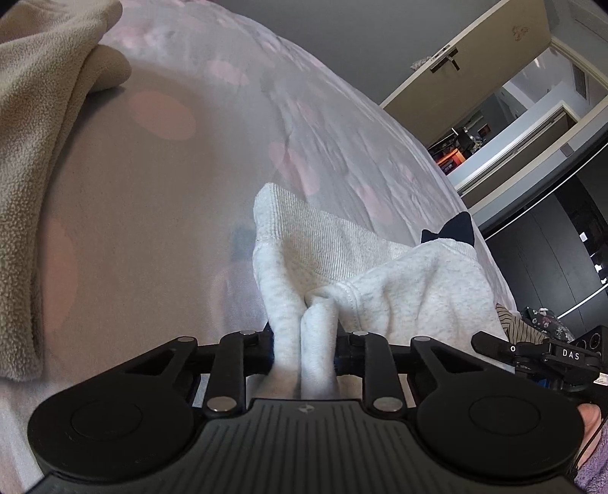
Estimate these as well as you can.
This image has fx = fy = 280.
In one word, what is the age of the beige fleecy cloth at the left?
Unknown

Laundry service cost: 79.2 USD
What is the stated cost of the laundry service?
The stated cost of the laundry service is 79.2 USD.

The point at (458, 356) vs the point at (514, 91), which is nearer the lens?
point at (458, 356)

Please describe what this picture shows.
A black robotic gripper is positioned at a pale grey garment lying on a spotted fabric surface, with a beige fleecy cloth at the left and a second gripper at the right of a room.

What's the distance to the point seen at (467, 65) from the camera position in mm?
1405

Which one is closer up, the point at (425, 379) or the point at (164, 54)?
point at (425, 379)

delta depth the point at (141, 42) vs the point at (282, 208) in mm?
52

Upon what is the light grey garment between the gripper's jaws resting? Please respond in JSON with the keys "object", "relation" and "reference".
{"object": "light grey garment", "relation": "on", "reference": "spotted sheet"}

